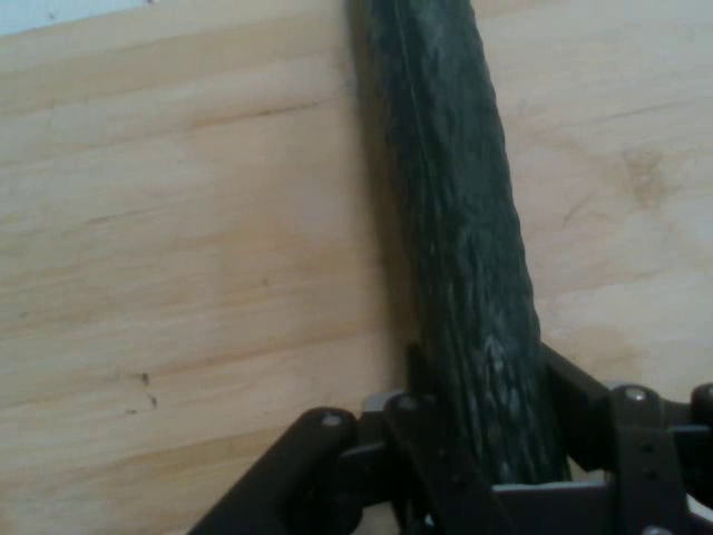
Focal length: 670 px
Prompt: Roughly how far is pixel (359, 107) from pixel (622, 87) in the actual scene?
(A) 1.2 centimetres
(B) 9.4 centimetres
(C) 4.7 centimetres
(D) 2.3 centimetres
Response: (B) 9.4 centimetres

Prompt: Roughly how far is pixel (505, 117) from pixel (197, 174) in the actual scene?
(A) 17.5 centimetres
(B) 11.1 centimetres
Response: (B) 11.1 centimetres

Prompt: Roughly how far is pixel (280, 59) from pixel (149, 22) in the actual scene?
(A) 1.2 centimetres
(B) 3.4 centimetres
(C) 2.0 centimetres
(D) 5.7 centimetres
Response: (D) 5.7 centimetres

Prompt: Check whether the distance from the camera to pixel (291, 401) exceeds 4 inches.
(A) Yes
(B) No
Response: (A) Yes

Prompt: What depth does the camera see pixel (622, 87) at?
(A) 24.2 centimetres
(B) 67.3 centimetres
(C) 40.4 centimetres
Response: (A) 24.2 centimetres

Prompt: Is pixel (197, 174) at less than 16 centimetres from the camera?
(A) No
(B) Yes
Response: (A) No

